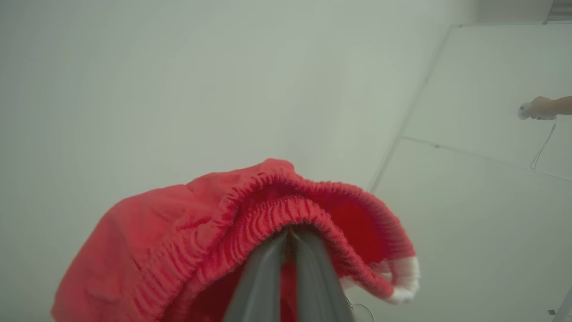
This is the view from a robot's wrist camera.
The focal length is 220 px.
Quick one: depth of the surface at column 455, row 218 in m? It's roughly 0.869 m from the lens.
Say whether the surface at column 122, row 64 sits closer to the lens than the surface at column 330, row 84 does. Write 1 for yes and 0 for no. 1
Which is farther from the spot the photo was taken from, the surface at column 135, row 14 or the surface at column 448, row 100? The surface at column 448, row 100 is the more distant one.
Could you estimate how far the surface at column 459, row 106 is from the camera in m? About 0.868 m from the camera.
Has the surface at column 175, row 29 got more than 0.24 m of space between it and the camera? Write 1 for yes and 0 for no. 1
